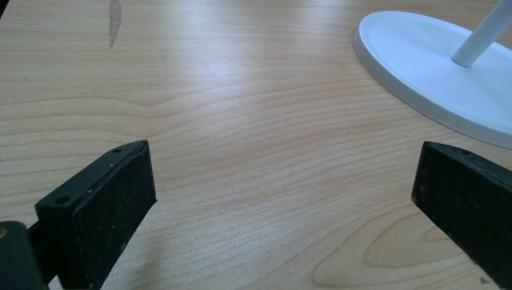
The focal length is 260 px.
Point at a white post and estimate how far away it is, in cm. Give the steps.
Location: (496, 22)
Edge pixels: (478, 26), (493, 40)
Apparent size = √((493 − 478)² + (40 − 26)²) = 21 px
Real size ≈ 1.8 cm
Depth = focal length × real size / apparent size = 260 × 1.8 / 21 = 22.3 cm
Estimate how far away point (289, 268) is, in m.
0.11
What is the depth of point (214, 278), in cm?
10.3
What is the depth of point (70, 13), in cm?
20.7
